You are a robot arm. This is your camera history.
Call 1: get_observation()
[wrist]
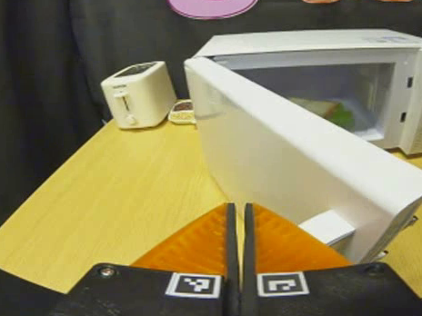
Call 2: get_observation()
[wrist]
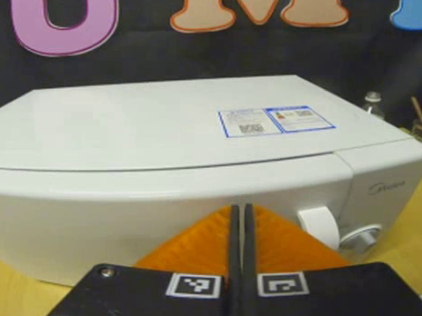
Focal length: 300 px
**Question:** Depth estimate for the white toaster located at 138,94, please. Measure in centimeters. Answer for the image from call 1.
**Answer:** It's 63.9 cm away.

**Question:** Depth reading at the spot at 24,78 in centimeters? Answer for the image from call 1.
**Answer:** Its depth is about 64.8 cm.

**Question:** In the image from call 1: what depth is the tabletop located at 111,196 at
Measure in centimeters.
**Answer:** It's roughly 47.1 cm from the lens.

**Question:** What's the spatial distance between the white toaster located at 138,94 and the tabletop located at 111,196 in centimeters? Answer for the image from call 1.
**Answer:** Roughly 29.4 cm in a straight line.

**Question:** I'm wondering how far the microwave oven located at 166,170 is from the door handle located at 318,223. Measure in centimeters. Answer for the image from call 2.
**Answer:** I'd say 9.5 cm.

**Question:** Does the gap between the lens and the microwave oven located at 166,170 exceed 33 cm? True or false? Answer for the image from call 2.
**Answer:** False

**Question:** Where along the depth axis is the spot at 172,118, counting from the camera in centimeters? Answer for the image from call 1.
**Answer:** Somewhere near 71.5 cm.

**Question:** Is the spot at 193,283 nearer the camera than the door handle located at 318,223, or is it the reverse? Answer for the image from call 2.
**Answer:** The spot at 193,283 is closer.

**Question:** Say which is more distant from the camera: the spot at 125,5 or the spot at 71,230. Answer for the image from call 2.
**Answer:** The spot at 125,5 is the more distant one.

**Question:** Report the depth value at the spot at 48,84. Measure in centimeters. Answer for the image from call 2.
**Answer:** 52.8 cm, roughly.

